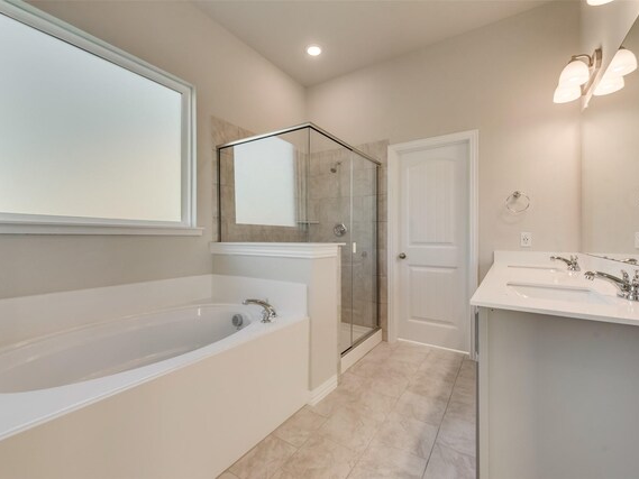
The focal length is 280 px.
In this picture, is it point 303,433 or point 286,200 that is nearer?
point 303,433

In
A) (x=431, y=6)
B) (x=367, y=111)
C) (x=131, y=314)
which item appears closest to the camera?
(x=131, y=314)

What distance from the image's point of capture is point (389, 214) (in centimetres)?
277

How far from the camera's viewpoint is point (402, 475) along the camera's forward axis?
124cm

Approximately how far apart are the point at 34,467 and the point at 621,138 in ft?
8.56

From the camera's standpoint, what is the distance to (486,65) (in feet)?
7.76

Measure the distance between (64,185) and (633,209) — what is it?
290cm

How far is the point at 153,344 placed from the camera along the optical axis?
180 cm

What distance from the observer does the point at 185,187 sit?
2.18 meters

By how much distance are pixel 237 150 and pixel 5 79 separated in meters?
1.32

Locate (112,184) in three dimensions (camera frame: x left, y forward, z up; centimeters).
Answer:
(134, 181, 36)

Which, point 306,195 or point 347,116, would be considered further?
point 347,116

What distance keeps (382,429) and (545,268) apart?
5.07 ft

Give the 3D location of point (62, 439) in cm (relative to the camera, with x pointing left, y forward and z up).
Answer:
(74, 80, -57)

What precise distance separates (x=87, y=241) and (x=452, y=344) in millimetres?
2880

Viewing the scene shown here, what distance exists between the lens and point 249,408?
4.49 ft

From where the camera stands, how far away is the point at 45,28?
4.93 feet

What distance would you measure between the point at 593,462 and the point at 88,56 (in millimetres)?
3113

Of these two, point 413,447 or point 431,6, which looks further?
point 431,6

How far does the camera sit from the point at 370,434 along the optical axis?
149cm

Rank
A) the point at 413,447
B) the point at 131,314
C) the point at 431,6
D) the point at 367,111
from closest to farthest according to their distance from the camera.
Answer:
the point at 413,447
the point at 131,314
the point at 431,6
the point at 367,111

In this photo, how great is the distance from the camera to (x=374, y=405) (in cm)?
175

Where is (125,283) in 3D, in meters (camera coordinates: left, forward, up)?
(1.24, 1.79, -0.28)
